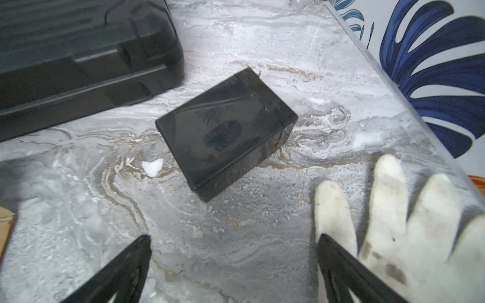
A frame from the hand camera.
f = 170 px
Would the gripper still be short of the white glove located at (394, 223) after advancing 20 millimetres in the direction it points?
A. No
B. Yes
B
Would lining up on the white glove located at (394, 223) mean heading right?
A. No
B. Yes
B
In gripper-forward terms, how far away is the small black box located at (225, 130) from the tips?
A. 70 millimetres
B. 41 millimetres
A
